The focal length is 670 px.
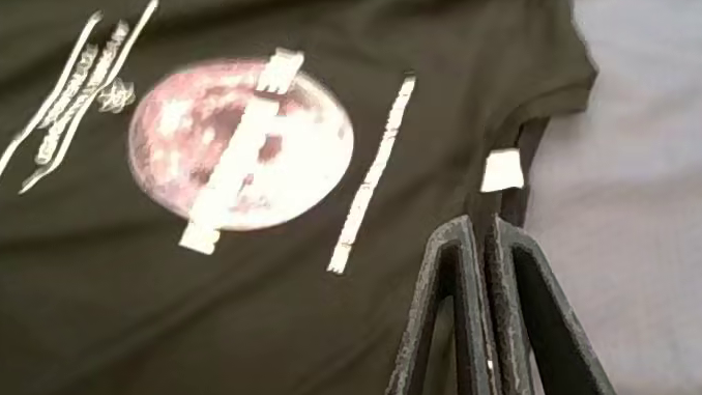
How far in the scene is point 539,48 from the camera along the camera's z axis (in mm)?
435

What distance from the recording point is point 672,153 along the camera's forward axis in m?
0.39

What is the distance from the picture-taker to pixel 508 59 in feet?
1.40

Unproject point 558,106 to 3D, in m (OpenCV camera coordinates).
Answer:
(0.128, -0.056, 0.405)

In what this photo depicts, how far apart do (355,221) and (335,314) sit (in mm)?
55

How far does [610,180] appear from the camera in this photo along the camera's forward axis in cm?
37.6

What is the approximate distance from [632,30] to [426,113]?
0.570ft

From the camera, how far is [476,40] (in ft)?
1.43

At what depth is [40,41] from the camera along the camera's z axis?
43.2 cm

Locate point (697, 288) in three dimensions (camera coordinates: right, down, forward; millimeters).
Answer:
(181, 47, 328)

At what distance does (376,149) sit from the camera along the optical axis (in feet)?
1.26

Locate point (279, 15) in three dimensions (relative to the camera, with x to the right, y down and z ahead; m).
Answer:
(-0.045, -0.117, 0.450)

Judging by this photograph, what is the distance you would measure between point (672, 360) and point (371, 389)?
14.7cm

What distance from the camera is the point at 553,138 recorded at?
39.6 centimetres

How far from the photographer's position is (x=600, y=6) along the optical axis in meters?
0.47

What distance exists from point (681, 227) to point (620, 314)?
71mm

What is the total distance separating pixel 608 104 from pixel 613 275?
0.13m

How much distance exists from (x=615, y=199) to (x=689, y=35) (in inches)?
6.49
